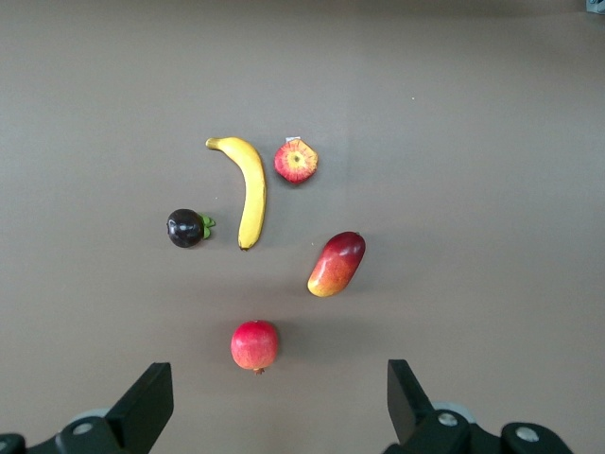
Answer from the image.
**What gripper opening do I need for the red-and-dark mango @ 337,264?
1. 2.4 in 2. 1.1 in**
1

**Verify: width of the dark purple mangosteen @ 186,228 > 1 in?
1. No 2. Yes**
2

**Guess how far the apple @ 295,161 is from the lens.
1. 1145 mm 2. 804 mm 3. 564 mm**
3

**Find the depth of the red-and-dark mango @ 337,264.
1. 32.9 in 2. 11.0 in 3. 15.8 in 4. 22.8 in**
4

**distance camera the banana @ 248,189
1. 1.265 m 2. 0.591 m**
2

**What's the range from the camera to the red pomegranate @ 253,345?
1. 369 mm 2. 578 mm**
2

